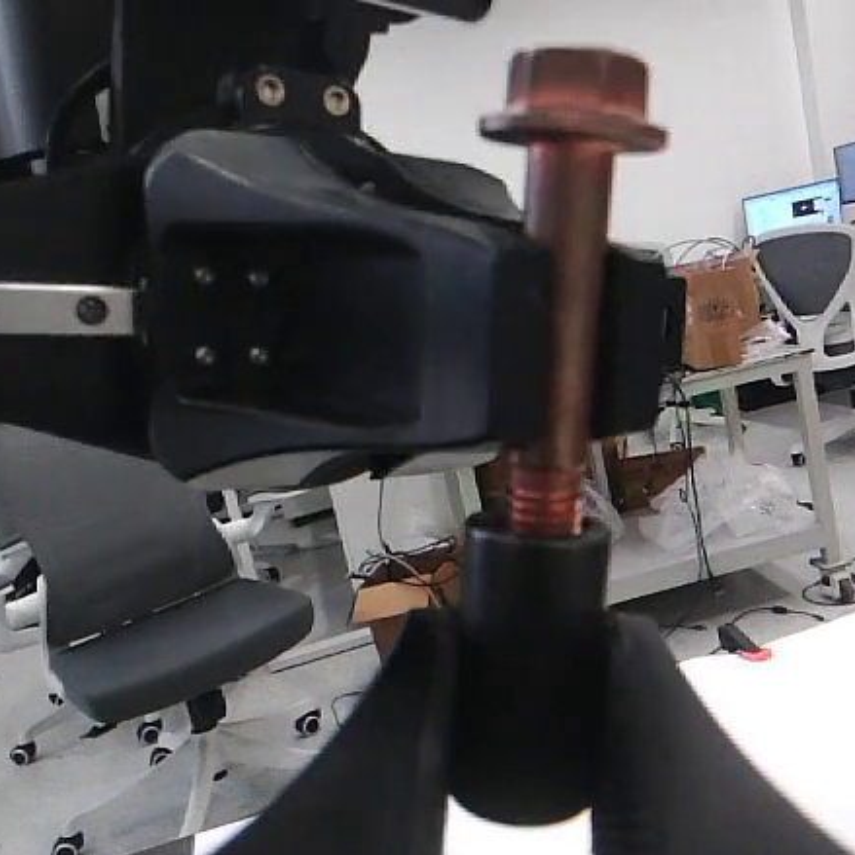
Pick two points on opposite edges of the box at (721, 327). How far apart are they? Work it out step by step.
Real span ~ 27.8 cm
Edge pixels: (714, 259), (726, 365)
Span in pixels = sqrt((726 - 714)**2 + (365 - 259)**2) = 107 px
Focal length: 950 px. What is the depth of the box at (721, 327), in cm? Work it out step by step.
Distance = focal length * real span / span in pixels = 950 * 27.8 / 107 = 246.8 cm
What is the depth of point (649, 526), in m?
2.68
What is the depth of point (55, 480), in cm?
217.6
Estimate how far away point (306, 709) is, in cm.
248.4
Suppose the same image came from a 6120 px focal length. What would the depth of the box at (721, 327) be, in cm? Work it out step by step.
Distance = focal length * real span / span in pixels = 6120 * 27.8 / 107 = 1590.1 cm
